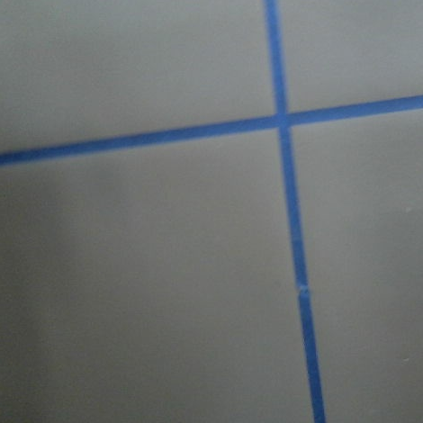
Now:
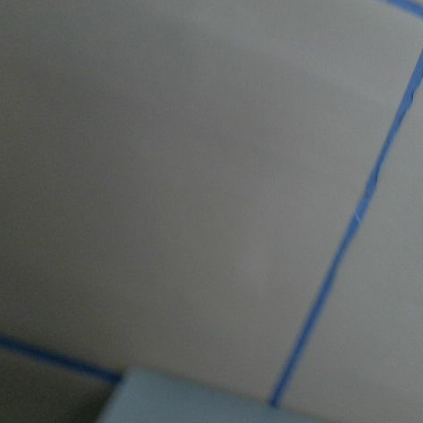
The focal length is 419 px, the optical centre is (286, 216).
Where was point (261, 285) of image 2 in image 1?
out of view
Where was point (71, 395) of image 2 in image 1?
out of view
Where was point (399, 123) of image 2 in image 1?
out of view
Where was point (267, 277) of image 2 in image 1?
out of view
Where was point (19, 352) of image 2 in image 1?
out of view
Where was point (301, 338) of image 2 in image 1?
out of view
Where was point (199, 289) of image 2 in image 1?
out of view
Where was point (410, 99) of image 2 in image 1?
out of view
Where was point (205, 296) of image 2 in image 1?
out of view
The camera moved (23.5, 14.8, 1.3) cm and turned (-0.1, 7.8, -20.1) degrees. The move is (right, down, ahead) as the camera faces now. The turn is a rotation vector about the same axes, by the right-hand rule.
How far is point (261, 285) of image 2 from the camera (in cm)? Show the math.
Same point in image 1: out of view, so can't triangulate
Estimated depth ≈ 36.2 cm
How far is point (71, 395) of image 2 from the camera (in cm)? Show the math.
Same point in image 1: out of view, so can't triangulate
Estimated depth ≈ 35.8 cm
